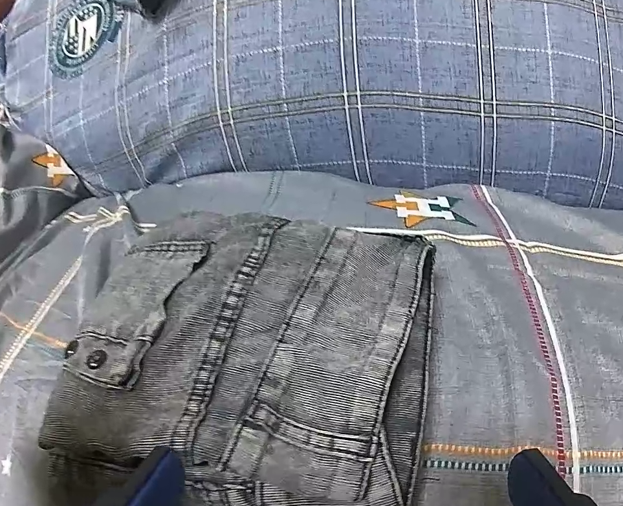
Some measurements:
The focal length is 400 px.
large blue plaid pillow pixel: 369,40
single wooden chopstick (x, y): No single wooden chopstick in this image
